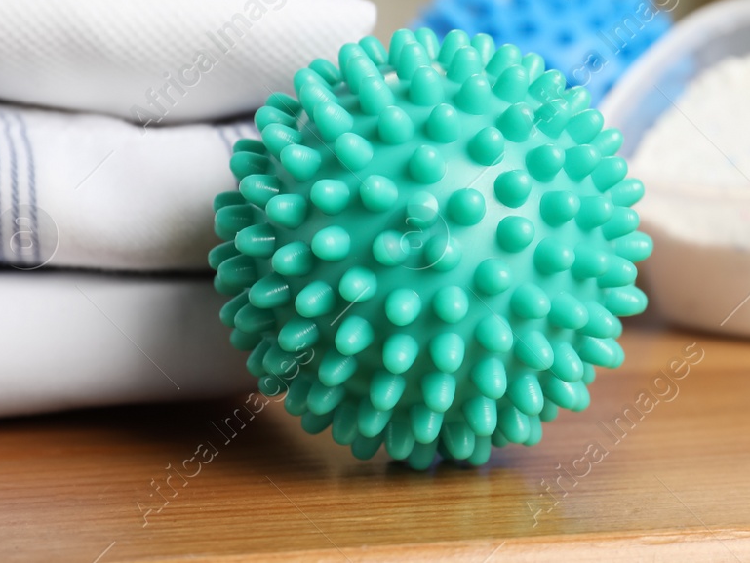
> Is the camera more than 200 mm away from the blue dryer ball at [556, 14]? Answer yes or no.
yes
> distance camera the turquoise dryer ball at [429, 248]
350 mm
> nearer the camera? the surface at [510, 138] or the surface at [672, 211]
the surface at [510, 138]
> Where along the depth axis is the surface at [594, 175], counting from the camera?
366 mm
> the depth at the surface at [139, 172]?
385 mm
